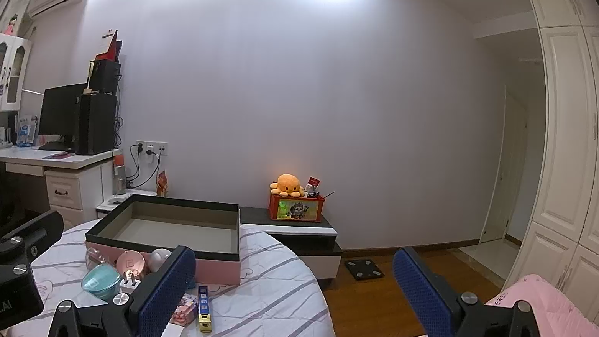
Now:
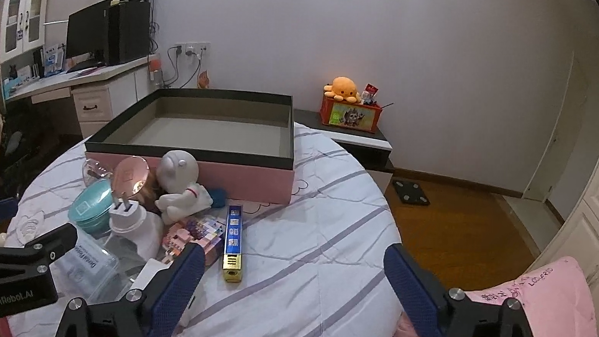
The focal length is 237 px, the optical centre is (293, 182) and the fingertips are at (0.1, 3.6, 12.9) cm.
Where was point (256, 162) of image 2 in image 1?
[214, 257]
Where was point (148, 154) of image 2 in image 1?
[138, 250]
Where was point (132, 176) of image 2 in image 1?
[132, 264]
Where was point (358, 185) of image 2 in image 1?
[291, 268]
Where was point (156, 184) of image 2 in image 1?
[148, 270]
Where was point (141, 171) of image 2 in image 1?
[139, 261]
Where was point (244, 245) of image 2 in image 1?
[211, 310]
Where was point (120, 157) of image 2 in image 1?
[115, 250]
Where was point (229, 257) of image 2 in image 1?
[202, 315]
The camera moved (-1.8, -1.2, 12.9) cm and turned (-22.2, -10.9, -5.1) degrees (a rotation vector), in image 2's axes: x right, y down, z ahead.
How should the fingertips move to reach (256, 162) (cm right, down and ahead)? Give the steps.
Match in image 1: (214, 257)
Lens distortion: small
With the camera's turn undone = (214, 257) rotated by (22.2, 10.9, 5.1) degrees = (262, 157)
Disparity in x = 262 − 256 = 6 px, too small to triangulate
Estimated depth ≈ 24.4 cm
Right of the camera = (x − centre x) × depth ÷ focal length = (256 − 293) × 24.4 ÷ 237 = -3.8 cm
Down from the camera = (y − centre y) × depth ÷ focal length = (162 − 182) × 24.4 ÷ 237 = -2.1 cm
From the fingertips = (right, down, depth) − fingertips = (-3.8, -2.1, 24.4) − (0.1, 3.6, 12.9) = (-3.9, -5.7, 11.5) cm
If I closed now, would that point be between the fingertips? no
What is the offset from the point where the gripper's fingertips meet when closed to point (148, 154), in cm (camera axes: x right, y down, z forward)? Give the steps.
Match in image 1: (138, 250)
Lens distortion: too large to triangulate
Estimated depth ≈ 23.1 cm
Right of the camera ≈ -16.4 cm
Down from the camera ≈ -3.1 cm
From the fingertips = (right, down, depth) − fingertips = (-16.4, -3.1, 23.1) − (0.1, 3.6, 12.9) = (-16.5, -6.7, 10.2) cm
If I closed now, would that point be between the fingertips? no
